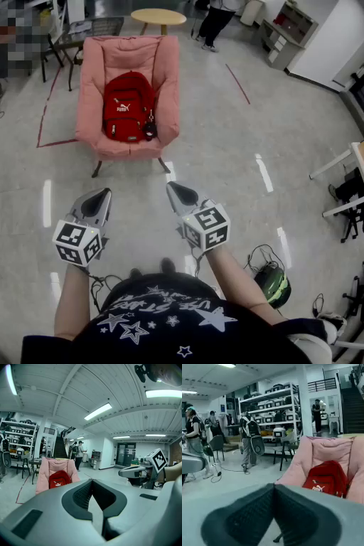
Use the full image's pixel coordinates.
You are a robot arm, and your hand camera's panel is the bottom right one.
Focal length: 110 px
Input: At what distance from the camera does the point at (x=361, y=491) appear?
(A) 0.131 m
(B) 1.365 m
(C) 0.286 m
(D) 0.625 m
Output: D
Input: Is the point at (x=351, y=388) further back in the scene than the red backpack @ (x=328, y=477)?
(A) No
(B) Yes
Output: B
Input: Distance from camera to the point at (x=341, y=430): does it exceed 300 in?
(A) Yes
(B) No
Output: B
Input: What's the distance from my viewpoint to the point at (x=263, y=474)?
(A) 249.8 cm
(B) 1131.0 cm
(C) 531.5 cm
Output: A
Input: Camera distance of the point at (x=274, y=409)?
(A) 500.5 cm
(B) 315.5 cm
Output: B
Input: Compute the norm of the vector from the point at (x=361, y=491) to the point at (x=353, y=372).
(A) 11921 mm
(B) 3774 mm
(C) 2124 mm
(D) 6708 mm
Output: D
